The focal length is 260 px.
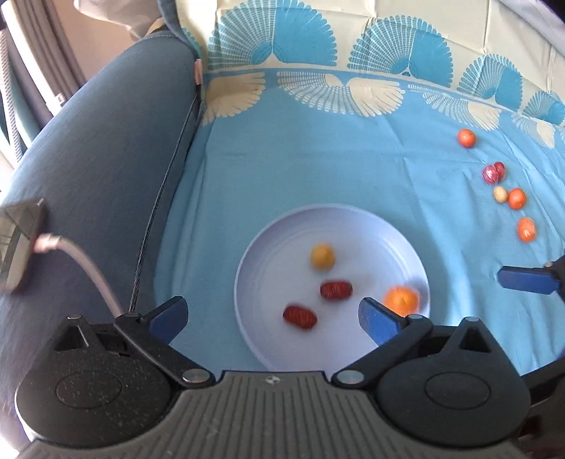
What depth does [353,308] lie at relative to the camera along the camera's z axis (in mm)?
250

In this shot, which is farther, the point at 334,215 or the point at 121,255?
the point at 334,215

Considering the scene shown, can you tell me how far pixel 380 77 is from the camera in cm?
47.1

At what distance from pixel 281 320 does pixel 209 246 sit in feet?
0.372

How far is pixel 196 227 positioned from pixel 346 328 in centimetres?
20.1

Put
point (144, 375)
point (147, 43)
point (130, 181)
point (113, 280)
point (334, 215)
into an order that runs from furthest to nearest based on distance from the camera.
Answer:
1. point (147, 43)
2. point (334, 215)
3. point (130, 181)
4. point (113, 280)
5. point (144, 375)

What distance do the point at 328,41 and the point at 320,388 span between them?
0.573 m

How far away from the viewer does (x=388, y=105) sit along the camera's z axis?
44.2cm

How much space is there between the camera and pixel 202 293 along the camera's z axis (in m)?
0.257

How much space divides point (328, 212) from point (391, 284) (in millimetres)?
107

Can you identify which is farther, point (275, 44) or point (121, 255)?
point (275, 44)

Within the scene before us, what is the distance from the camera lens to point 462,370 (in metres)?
0.052

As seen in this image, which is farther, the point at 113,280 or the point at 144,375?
the point at 113,280

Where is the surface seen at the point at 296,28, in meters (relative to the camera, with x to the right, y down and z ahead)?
(0.042, -0.409, 0.399)

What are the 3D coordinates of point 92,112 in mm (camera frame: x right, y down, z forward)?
(-214, -146, 228)

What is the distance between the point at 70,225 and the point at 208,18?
0.459m

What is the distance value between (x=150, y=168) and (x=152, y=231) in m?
0.077

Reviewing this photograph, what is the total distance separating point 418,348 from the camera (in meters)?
0.077

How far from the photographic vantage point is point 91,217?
188 mm

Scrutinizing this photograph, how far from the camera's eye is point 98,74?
30.1cm

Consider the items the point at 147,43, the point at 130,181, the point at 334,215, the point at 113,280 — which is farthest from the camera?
the point at 147,43

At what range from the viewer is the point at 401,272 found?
0.855ft

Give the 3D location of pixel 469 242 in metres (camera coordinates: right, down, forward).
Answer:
(0.259, 0.008, 0.281)
